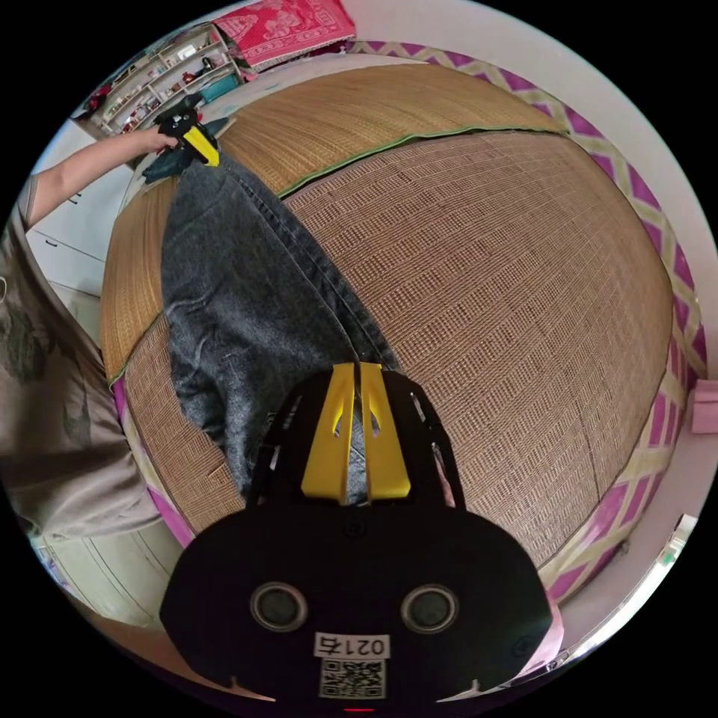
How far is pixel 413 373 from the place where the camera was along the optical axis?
1.052ft

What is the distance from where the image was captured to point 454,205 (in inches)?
12.50

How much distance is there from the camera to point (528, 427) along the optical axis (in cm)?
28.9

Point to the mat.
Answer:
[485, 262]

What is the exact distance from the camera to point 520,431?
28.9 centimetres
